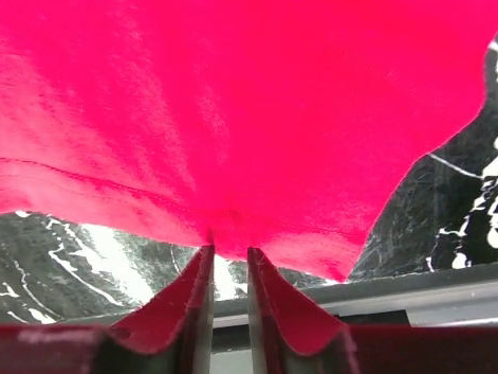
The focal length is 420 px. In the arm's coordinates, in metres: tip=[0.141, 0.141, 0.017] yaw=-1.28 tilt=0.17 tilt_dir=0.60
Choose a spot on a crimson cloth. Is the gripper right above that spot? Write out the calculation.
Crimson cloth: pixel (236, 98)
Going straight down, the gripper lands at: (230, 242)
Error right in the picture ≈ 0.003 m
Error up in the picture ≈ 0.059 m
Picture right, in the arm's axes = (cos(yaw), sin(yaw)) = (cos(-1.28), sin(-1.28)) = (0.287, -0.958)
Picture up, in the arm's axes = (-sin(yaw), cos(yaw)) = (0.958, 0.287)
Move = error right · picture right + error up · picture up = 0.003 · (0.287, -0.958) + 0.059 · (0.958, 0.287) = (0.057, 0.014) m
New position = tip + move = (0.141, 0.141) + (0.057, 0.014) = (0.198, 0.155) m
Distance to move = √(0.057² + 0.014²) = 0.059 m
Lined up (within 0.02 m)? 0.059 ≥ 0.02, so no
